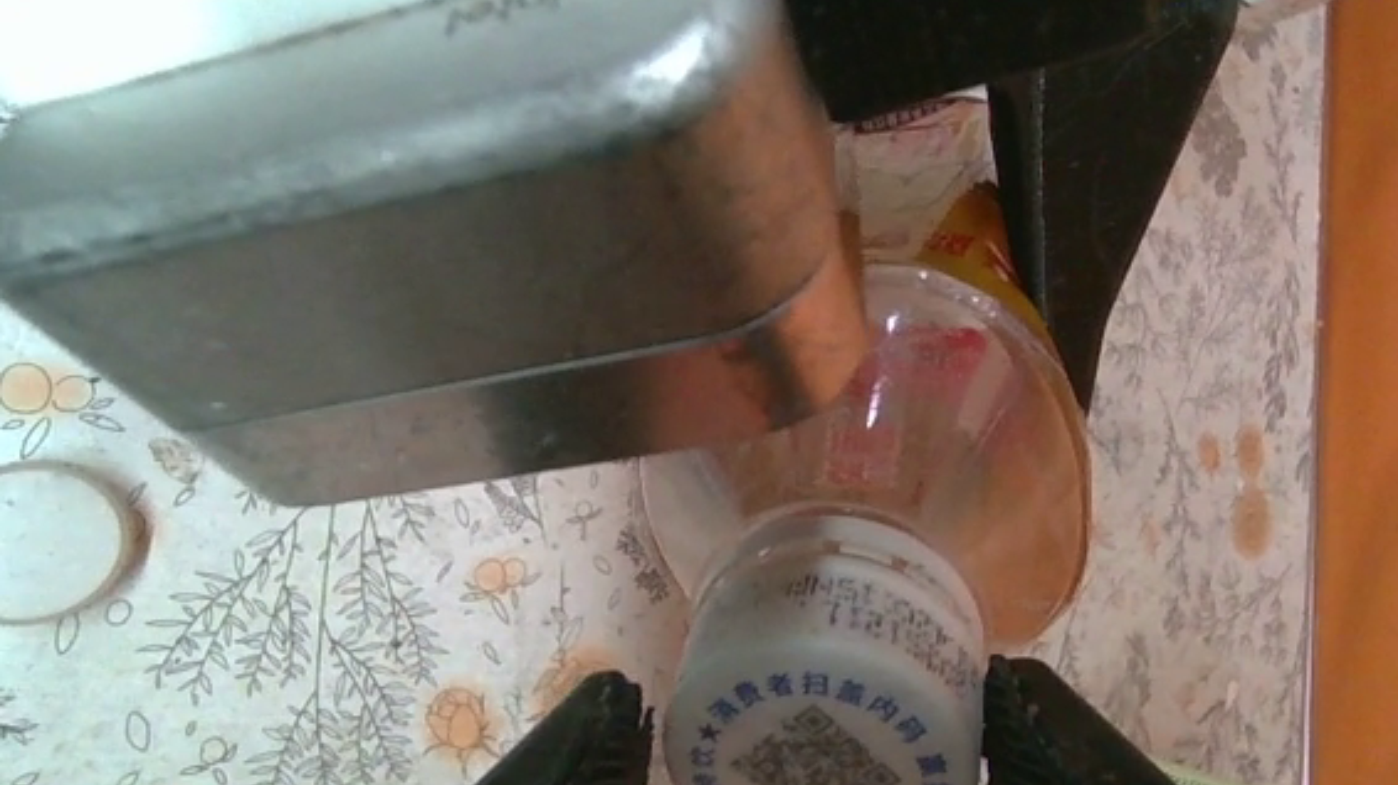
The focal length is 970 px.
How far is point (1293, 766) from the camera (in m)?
0.55
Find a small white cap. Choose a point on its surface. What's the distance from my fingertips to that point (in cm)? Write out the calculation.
Where the fingertips would meet: at (814, 708), depth ≈ 9.6 cm
Small white cap: at (67, 531), depth ≈ 23.8 cm
Forward = object depth − fingertip depth = 23.8 − 9.6 = 14.2 cm
Right of the fingertips ≈ -18.4 cm
Down from the fingertips ≈ 0.4 cm
Distance = √(forward² + right² + down²) = √(14.2² + (-18.4)² + 0.4²) = 23.2 cm
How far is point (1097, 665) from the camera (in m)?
0.46
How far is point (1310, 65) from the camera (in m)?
0.60
